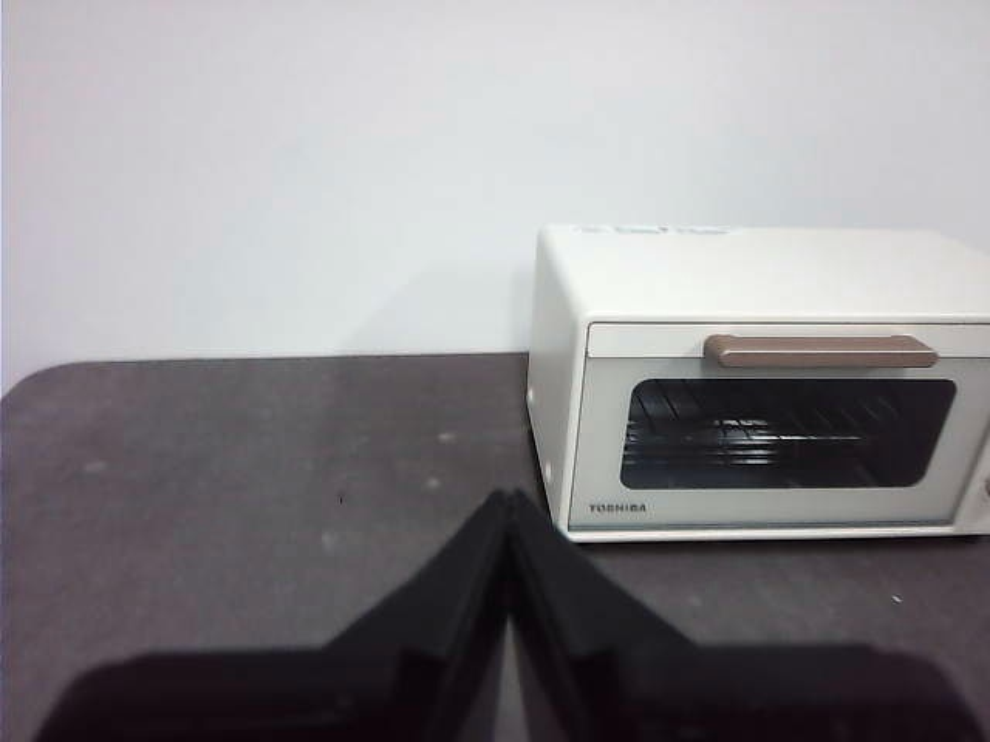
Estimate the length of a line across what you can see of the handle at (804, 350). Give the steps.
Physical size ≈ 13.4 cm
Edge pixels: (704, 350), (933, 350)
Apparent size = 933 − 704 = 229 px
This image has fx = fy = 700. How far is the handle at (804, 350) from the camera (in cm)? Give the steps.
Distance = focal length × physical size / apparent size = 700 × 13.4 / 229 = 41.0 cm
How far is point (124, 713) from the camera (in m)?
0.05
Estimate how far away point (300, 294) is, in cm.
78.4
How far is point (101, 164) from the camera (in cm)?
70.3
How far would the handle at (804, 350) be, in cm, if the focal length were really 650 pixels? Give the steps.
Distance = focal length × physical size / apparent size = 650 × 13.4 / 229 = 38.0 cm
